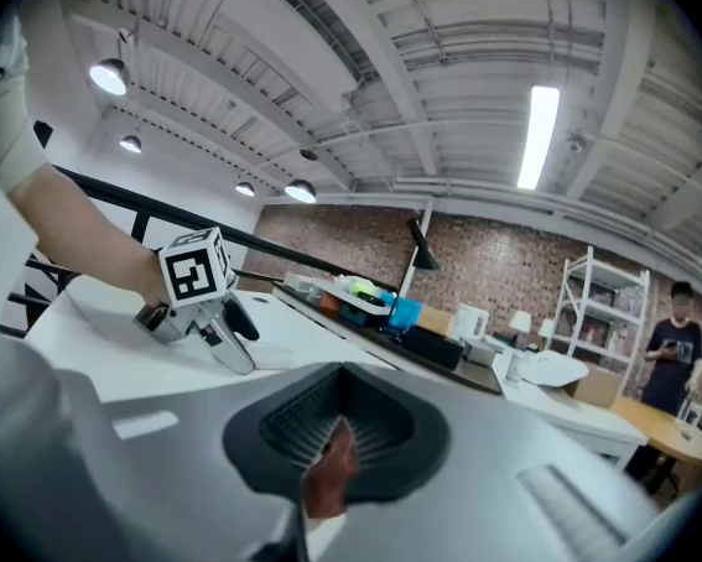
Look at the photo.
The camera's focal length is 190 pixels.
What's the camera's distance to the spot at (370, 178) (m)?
3.56 metres
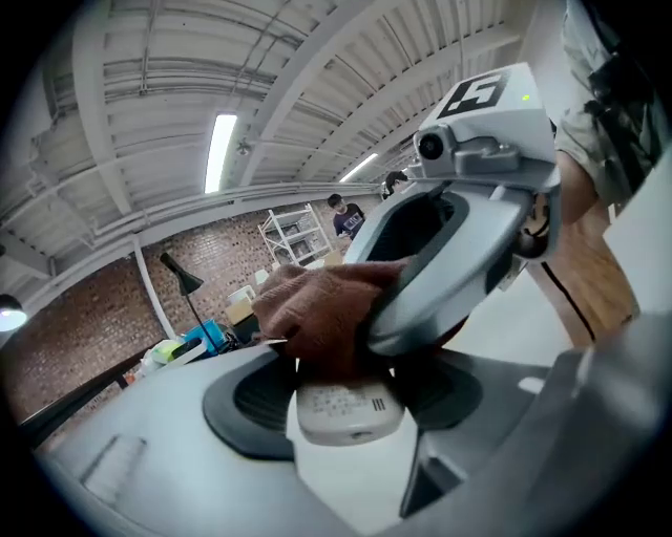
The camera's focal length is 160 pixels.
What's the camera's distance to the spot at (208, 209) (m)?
2.30 metres
